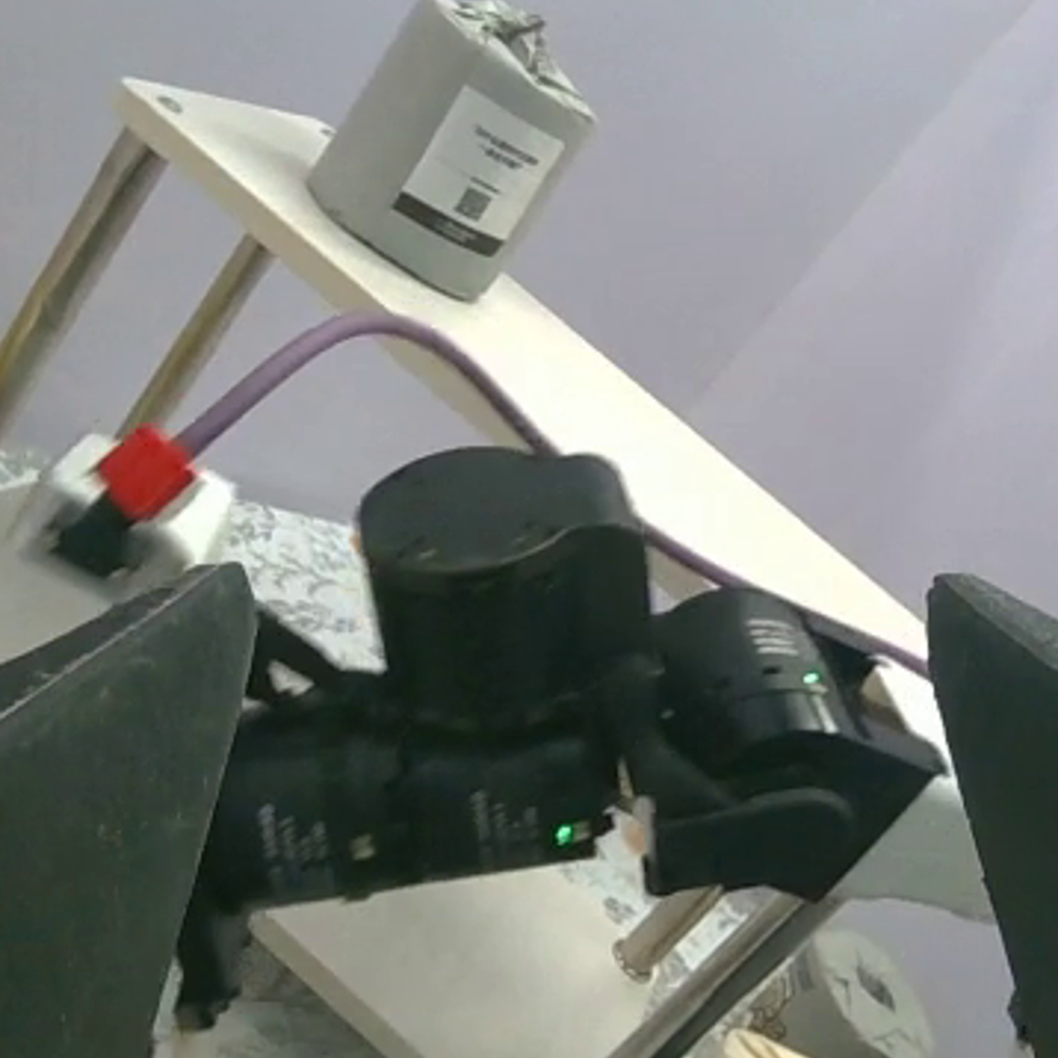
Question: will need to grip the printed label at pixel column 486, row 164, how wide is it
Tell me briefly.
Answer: 5.5 centimeters wide.

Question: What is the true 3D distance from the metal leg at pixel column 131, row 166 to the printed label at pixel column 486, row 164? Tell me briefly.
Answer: roughly 16.4 centimeters

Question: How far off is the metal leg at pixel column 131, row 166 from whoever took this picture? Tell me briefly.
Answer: Roughly 53.4 centimeters from the viewpoint.

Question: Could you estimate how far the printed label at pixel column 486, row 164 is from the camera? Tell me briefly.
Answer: Close to 54.4 centimeters.

